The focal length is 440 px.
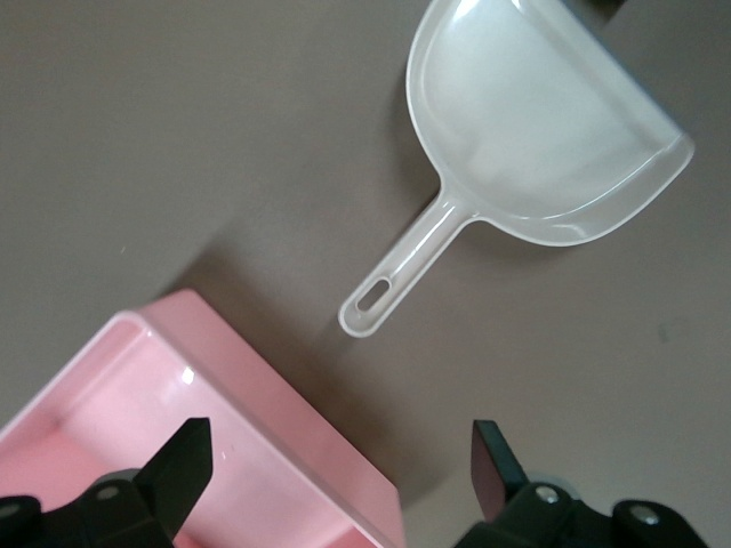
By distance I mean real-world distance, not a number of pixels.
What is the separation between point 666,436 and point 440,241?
323mm

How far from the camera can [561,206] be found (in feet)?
1.25

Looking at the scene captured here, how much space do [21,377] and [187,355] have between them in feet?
0.81

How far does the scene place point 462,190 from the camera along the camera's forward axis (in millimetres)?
377

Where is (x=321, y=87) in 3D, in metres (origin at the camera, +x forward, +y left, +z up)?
(0.365, 0.039, 0.159)

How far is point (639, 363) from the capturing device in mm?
417

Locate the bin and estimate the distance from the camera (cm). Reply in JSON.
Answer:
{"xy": [137, 400], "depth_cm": 44.4}

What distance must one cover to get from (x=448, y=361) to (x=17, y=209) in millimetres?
421

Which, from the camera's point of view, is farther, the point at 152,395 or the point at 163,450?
the point at 152,395

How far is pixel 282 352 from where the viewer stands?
426 mm

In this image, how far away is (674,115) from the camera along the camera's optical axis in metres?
0.36

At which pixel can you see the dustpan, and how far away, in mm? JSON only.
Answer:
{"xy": [536, 126], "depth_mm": 364}

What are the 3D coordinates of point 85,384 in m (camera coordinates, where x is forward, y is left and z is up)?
(0.429, 0.278, -0.103)

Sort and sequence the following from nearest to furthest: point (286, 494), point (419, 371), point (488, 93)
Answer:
point (488, 93) → point (419, 371) → point (286, 494)

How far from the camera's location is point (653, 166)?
0.36m

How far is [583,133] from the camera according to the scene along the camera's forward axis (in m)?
0.36

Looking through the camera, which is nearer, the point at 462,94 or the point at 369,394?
the point at 462,94

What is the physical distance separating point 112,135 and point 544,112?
0.37 meters

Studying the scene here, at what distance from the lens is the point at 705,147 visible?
0.37 m
